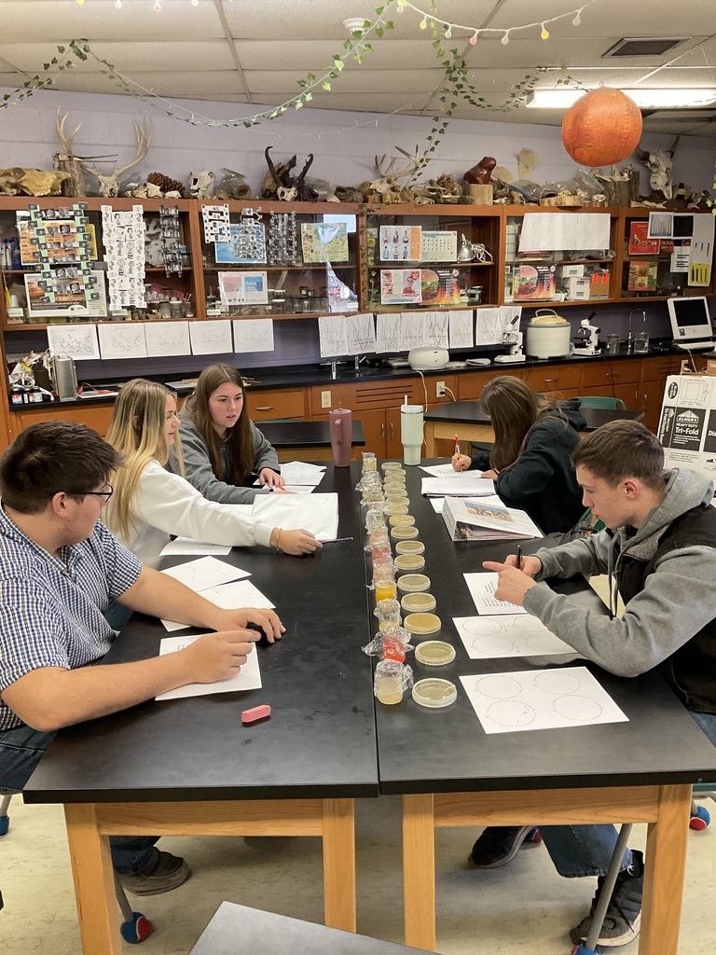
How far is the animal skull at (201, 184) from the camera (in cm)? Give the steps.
Opposite edges: (201, 170), (201, 199)
Actual span ≈ 18.9 cm
Span in pixels = 199 − 170 = 29 px
Focal length ≈ 800 px
Depth = focal length × actual span / span in pixels = 800 × 18.9 / 29 = 521.4 cm
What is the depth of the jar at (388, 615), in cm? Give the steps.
Opposite edges: (387, 598), (387, 631)
Actual span ≈ 8.1 cm
Span in pixels = 631 − 598 = 33 px
Depth = focal length × actual span / span in pixels = 800 × 8.1 / 33 = 196.4 cm
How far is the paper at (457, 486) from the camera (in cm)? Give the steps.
Opposite edges: (420, 487), (494, 486)
Actual span ≈ 28.9 cm
Span in pixels = √((494 − 420)² + (487 − 486)²) = 74 px
Depth = focal length × actual span / span in pixels = 800 × 28.9 / 74 = 312.4 cm
